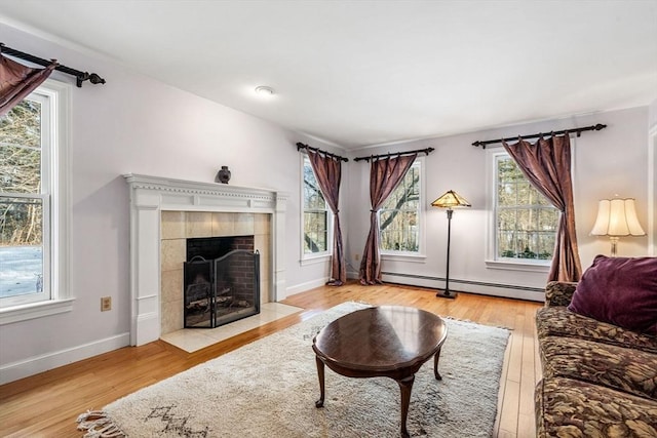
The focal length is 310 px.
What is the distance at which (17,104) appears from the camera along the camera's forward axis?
222 cm

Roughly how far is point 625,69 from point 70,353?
520cm

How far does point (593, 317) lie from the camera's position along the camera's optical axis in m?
1.99

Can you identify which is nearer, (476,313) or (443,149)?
(476,313)

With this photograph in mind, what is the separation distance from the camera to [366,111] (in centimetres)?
382

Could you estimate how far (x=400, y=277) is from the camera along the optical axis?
528 cm

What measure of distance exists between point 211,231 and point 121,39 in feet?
6.10

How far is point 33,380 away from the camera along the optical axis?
84.9 inches

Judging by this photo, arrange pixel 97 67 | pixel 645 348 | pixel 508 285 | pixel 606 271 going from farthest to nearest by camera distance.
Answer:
1. pixel 508 285
2. pixel 97 67
3. pixel 606 271
4. pixel 645 348

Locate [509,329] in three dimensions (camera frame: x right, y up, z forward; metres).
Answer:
(1.81, -1.11, 3.10)

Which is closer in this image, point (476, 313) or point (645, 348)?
point (645, 348)

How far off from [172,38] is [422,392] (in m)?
3.01

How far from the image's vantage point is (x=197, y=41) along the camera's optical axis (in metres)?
2.33

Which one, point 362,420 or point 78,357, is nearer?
point 362,420

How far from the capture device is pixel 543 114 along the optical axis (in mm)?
3885

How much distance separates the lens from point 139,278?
2.74 m

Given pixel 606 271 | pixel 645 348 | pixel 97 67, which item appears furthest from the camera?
pixel 97 67

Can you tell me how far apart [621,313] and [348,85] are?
108 inches

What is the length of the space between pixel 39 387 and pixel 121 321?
68cm

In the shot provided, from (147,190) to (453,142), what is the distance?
13.8 feet

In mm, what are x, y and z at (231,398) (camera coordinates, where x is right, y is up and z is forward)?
(-592, -1097, 1892)

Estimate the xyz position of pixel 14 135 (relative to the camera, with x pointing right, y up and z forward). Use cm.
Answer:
(-228, 61, 226)

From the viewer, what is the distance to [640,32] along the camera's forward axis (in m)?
2.18
